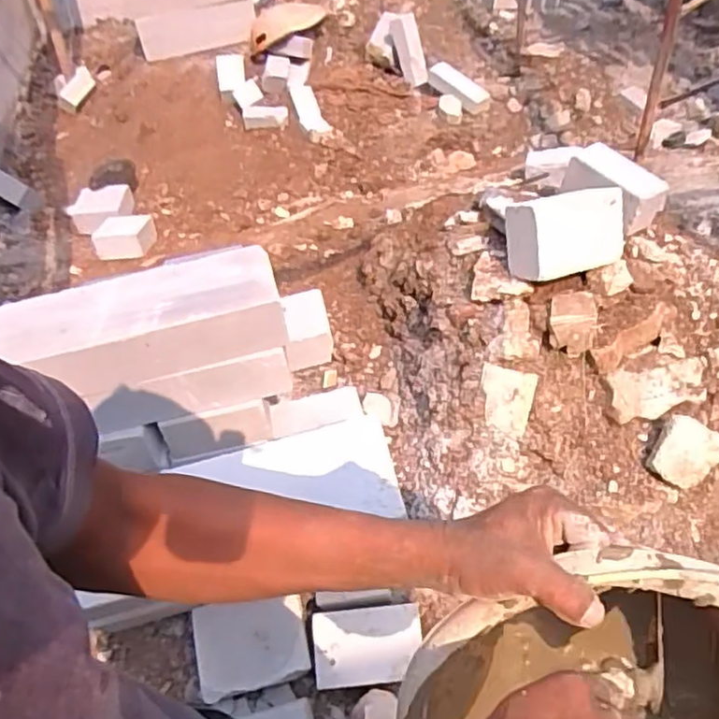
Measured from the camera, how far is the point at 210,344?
1.24 metres

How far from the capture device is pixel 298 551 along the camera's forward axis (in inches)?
16.73

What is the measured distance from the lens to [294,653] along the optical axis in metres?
1.22

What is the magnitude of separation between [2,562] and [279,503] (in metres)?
0.22

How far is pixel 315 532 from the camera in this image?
1.405 feet

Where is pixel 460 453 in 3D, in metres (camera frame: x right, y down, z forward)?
(0.216, 0.204, 1.400)

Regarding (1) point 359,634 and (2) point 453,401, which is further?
(2) point 453,401

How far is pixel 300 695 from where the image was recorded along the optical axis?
1245 millimetres

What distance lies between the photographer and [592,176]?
61.92 inches

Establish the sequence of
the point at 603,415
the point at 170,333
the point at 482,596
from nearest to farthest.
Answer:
the point at 482,596 → the point at 170,333 → the point at 603,415

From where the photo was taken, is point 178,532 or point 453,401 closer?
point 178,532

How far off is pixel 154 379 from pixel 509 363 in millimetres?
691

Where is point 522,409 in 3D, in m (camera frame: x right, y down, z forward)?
(0.329, 0.103, 1.332)

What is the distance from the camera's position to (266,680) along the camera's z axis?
1207 mm

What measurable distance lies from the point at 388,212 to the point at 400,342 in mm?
1173

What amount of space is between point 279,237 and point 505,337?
1755 millimetres

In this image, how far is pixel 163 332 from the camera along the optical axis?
120.9 centimetres

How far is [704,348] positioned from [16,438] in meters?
1.39

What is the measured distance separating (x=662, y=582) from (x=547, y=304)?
1.01 meters

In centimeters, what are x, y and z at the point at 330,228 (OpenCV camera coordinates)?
(-11.7, -52.4, 277.5)

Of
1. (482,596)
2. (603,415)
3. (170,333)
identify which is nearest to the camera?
(482,596)

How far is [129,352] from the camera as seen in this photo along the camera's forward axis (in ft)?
3.97

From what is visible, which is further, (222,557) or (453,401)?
(453,401)
